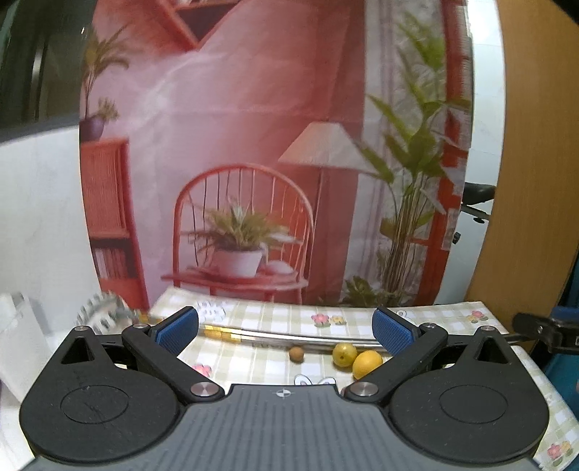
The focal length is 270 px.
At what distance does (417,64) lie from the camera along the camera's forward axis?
1.930 feet

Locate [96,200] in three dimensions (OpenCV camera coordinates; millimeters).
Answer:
(-577, -138, 682)

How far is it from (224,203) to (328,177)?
294mm

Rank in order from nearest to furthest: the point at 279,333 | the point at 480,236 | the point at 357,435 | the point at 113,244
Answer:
the point at 357,435, the point at 279,333, the point at 113,244, the point at 480,236

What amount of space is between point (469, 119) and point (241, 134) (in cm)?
71.8

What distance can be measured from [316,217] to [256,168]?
21.7 centimetres

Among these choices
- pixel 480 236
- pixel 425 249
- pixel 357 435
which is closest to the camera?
pixel 357 435

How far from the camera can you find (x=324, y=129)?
0.66m

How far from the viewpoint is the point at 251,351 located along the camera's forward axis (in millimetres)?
499

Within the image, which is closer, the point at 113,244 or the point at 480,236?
the point at 113,244

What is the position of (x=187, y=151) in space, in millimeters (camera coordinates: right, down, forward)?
(-259, -252, 664)

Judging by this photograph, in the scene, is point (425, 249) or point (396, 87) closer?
point (396, 87)

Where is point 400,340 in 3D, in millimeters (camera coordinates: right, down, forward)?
(50, 41, 103)

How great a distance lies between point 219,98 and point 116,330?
62.3 centimetres

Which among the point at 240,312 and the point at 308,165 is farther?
the point at 308,165

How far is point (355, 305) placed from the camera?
87.5cm

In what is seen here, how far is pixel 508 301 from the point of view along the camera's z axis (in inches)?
22.57

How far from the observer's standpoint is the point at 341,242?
31.26 inches

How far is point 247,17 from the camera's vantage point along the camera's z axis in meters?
0.53

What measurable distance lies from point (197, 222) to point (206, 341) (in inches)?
14.14

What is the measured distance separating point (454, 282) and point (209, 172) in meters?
1.18

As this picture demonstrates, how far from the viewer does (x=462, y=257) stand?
1082mm

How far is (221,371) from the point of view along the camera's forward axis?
0.44 m
